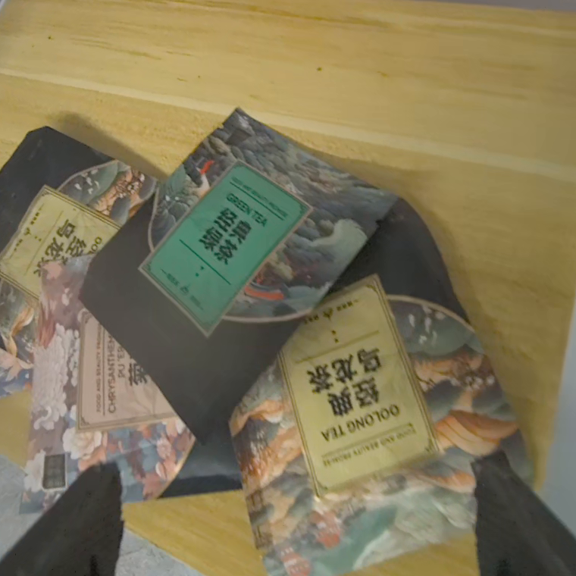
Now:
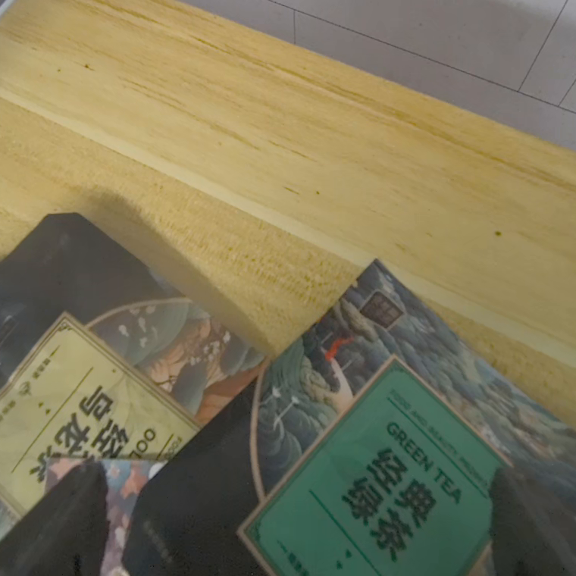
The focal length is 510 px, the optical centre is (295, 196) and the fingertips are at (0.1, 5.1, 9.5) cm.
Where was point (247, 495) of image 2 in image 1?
[144, 250]
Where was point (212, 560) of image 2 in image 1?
[127, 287]
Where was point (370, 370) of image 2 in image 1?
[222, 170]
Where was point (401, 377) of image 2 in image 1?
[240, 169]
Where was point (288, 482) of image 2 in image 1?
[167, 238]
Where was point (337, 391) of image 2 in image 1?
[201, 186]
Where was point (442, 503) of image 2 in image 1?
[255, 228]
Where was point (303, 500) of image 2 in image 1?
[176, 246]
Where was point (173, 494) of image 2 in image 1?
[104, 260]
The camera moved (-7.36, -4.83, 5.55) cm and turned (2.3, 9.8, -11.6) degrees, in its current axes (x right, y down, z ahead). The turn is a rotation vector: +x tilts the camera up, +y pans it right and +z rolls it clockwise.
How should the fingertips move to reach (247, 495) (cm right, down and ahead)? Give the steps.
In image 1: (144, 250)
Lens distortion: small
With the camera's turn undone = (144, 250) rotated by (-2.3, -9.8, 11.6) degrees = (32, 232)
Disparity in y = 232 - 495 = -263 px
Pixels from centre = 232 - 196 = 36 px
Depth = (focal length * move down - pixels from centre * move ahead) / disparity = (510 * (-4.83) - 36 * 5.55) / (-263) = (-2463.3 - 199.8) / (-263) = -2663.1 / (-263) = 10.1 cm
Right of the camera: about -0.9 cm
Down from the camera: about 5.5 cm
Offset = (right, down, depth) - fingertips = (-0.9, 5.5, 10.1) - (0.1, 5.1, 9.5) = (-1.0, 0.4, 0.6) cm
Would the fingertips close on that exact spot? yes
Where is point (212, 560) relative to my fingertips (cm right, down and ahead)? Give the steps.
In image 1: (127, 287)
Lens distortion: small
With the camera's turn undone = (127, 287) rotated by (-2.3, -9.8, 11.6) degrees = (3, 268)
Disparity in y = 268 - 560 = -292 px
Pixels from centre = 268 - 196 = 72 px
Depth = (focal length * move down - pixels from centre * move ahead) / disparity = (510 * (-4.83) - 72 * 5.55) / (-292) = (-2463.3 - 399.6) / (-292) = -2862.9 / (-292) = 9.8 cm
Right of the camera: about -1.6 cm
Down from the camera: about 6.5 cm
Offset = (right, down, depth) - fingertips = (-1.6, 6.5, 9.8) - (0.1, 5.1, 9.5) = (-1.7, 1.4, 0.3) cm
Would the fingertips close on that exact spot? maybe
